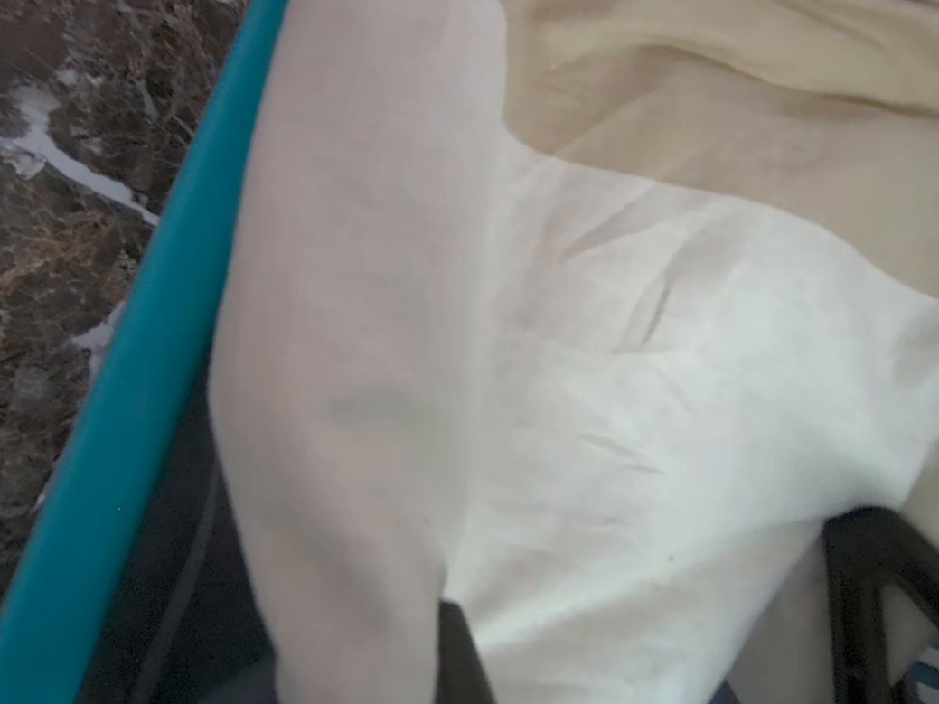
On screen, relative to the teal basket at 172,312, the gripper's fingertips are lower.
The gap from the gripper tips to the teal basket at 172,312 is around 2 inches.
